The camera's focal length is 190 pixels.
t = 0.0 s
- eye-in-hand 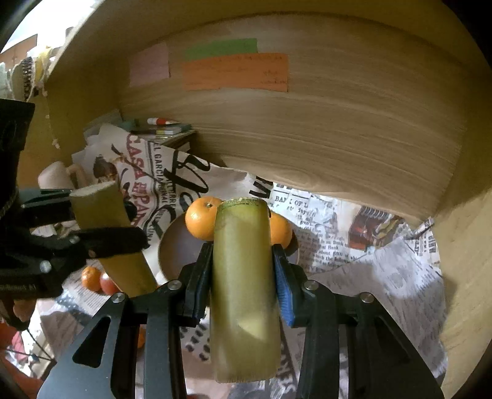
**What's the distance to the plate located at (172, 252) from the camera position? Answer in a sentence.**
I'd say 0.251 meters.

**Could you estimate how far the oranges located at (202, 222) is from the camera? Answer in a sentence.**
I'd say 0.249 meters.

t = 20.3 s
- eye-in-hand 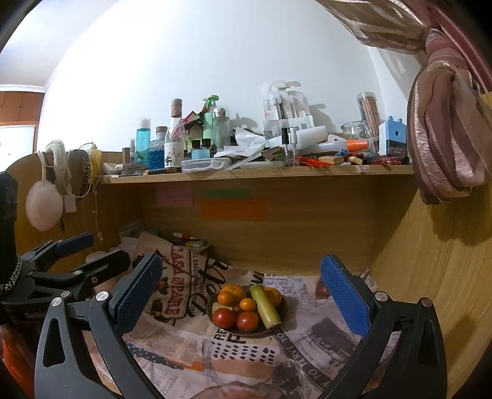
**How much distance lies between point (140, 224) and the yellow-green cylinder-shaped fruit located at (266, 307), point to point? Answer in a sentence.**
The distance is about 0.528 meters.

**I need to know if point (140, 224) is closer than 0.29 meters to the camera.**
No

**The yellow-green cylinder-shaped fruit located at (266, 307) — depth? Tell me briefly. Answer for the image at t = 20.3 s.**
About 0.353 meters from the camera.

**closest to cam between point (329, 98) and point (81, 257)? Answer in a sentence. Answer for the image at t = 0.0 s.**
The nearer one is point (81, 257).

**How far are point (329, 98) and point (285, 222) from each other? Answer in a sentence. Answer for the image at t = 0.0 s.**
My estimate is 0.191 meters.

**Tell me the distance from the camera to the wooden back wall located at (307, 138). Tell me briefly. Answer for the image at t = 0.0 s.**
0.276 meters, roughly.

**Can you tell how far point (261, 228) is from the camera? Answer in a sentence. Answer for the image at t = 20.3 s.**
I'd say 0.536 meters.

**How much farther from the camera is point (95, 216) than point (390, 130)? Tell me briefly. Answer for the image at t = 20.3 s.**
Something like 0.178 meters.

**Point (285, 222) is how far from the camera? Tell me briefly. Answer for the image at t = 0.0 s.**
Somewhere near 0.242 meters.

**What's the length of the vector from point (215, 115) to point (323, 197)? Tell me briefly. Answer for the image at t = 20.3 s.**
Straight line: 0.344 meters.

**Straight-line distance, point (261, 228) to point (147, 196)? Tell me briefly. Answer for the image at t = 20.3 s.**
Estimated: 0.420 meters.

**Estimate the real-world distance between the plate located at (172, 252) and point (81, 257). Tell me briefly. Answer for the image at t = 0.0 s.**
~0.180 meters

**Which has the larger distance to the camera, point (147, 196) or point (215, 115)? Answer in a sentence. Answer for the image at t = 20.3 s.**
Point (147, 196) is deeper.

